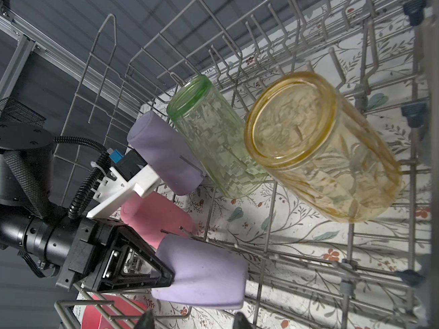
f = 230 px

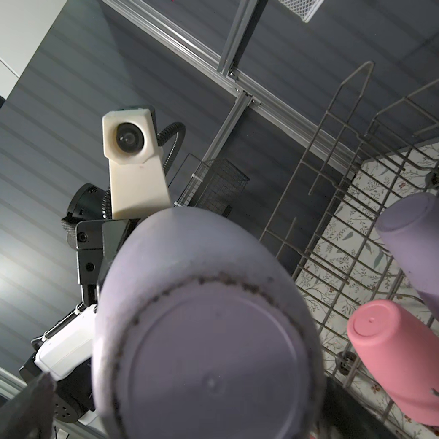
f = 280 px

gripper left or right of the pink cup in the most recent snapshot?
Left.
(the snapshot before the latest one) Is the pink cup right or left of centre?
Left.
